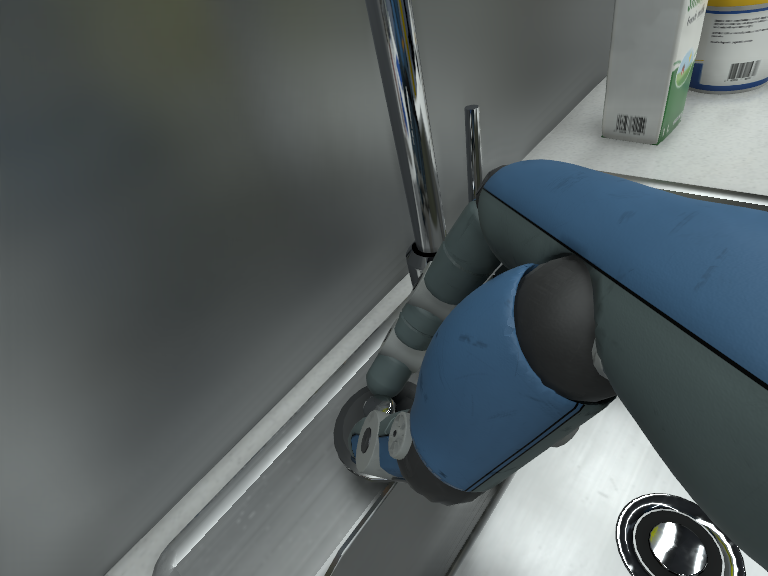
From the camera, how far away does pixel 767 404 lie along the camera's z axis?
6.6 cm

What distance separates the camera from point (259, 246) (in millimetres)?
300

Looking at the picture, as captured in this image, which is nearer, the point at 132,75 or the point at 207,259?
the point at 132,75

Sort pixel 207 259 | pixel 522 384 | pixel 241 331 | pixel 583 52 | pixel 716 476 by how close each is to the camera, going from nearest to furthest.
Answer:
pixel 716 476 < pixel 522 384 < pixel 207 259 < pixel 241 331 < pixel 583 52

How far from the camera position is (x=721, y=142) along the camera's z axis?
0.494 m

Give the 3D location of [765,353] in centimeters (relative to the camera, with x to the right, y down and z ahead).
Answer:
(5.7, 1.0, 6.8)

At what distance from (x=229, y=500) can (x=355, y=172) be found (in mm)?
249

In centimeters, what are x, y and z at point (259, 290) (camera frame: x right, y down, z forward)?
(-8.6, 0.2, 31.2)

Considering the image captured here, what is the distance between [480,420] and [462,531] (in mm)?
327

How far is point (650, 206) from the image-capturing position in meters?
0.105

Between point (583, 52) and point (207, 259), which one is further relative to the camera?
point (583, 52)

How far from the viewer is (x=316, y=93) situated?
0.297m

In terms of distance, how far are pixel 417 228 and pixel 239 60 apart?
0.147 meters

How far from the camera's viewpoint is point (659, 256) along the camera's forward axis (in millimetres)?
91

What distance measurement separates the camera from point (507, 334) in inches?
4.57

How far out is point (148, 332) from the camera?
260mm

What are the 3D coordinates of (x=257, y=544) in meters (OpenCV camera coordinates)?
(-0.078, 0.158, 0.279)

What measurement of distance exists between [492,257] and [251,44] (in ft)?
0.593

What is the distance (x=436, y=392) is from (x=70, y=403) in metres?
0.211

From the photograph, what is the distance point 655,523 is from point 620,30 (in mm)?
479

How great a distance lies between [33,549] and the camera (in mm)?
248

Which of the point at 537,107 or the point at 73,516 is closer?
the point at 73,516

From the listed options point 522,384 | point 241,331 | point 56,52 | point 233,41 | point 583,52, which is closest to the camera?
point 522,384
